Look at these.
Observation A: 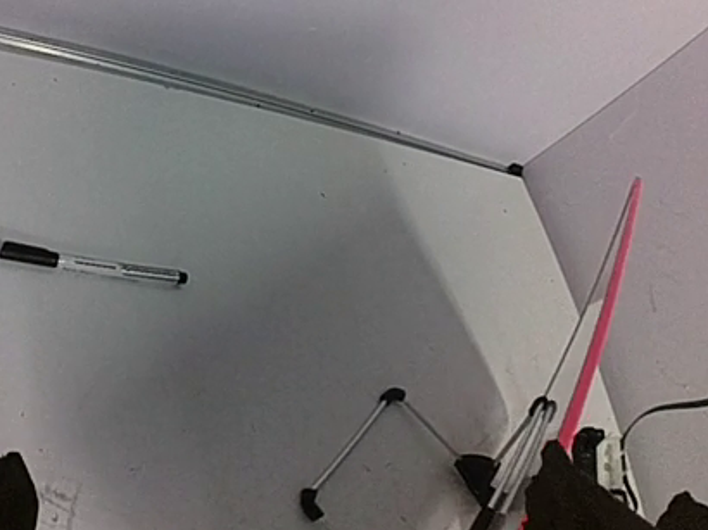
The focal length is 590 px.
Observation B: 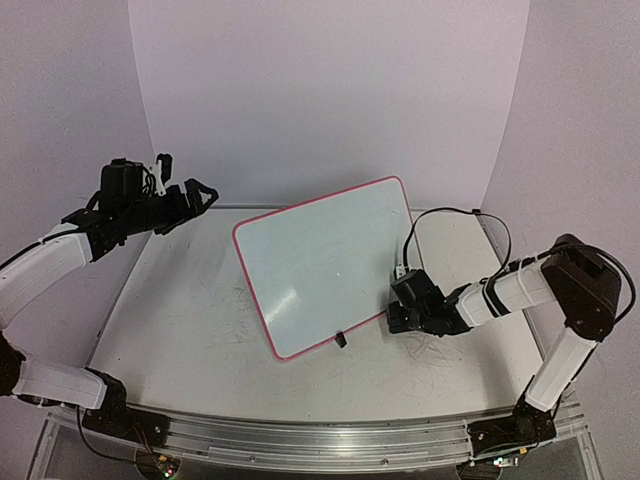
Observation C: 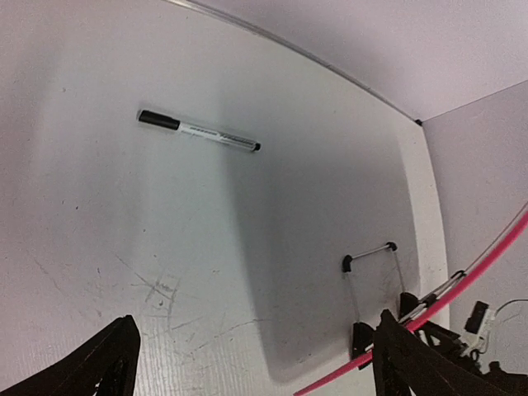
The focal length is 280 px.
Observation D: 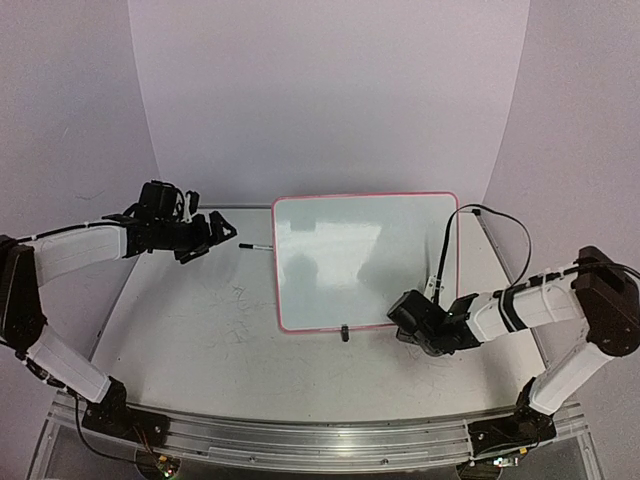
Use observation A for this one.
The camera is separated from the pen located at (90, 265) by 0.406 metres.
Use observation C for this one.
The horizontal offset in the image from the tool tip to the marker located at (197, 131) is 0.065 metres to the left.
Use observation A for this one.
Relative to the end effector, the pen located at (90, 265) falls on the left.
